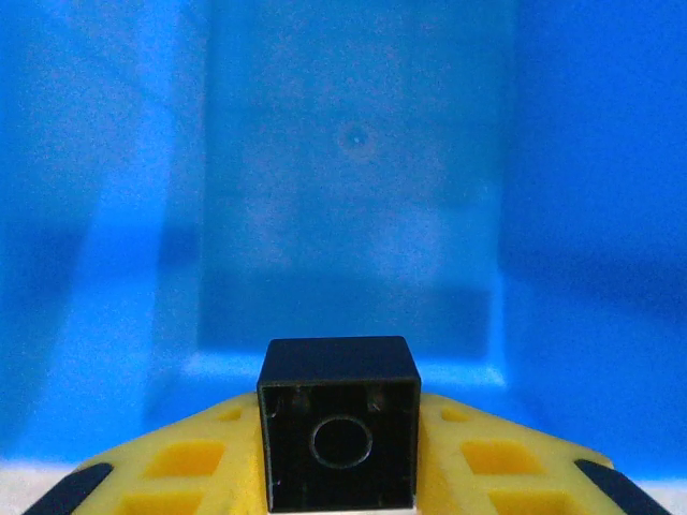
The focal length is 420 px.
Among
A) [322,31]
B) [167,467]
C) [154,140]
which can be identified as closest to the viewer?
[167,467]

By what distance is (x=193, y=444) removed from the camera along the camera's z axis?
0.230 ft

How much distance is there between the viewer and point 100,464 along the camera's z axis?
0.063 m

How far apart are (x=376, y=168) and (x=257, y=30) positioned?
0.072m

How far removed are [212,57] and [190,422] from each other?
0.471 feet

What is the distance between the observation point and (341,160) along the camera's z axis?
17.1 cm

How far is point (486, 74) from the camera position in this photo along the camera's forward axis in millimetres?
168

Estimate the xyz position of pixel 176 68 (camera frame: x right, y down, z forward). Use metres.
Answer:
(-0.061, -0.072, 0.158)

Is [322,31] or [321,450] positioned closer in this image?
[321,450]

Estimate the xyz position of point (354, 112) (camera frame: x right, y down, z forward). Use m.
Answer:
(0.007, -0.059, 0.169)

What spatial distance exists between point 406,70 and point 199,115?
8.5 centimetres

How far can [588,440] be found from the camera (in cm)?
11.8

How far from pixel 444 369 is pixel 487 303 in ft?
0.111

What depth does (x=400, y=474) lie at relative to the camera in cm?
8.3

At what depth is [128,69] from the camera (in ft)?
0.423

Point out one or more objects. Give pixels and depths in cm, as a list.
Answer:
- small black square brick (338,425): 8.2 cm

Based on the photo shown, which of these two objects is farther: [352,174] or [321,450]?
[352,174]

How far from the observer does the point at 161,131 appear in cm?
15.1
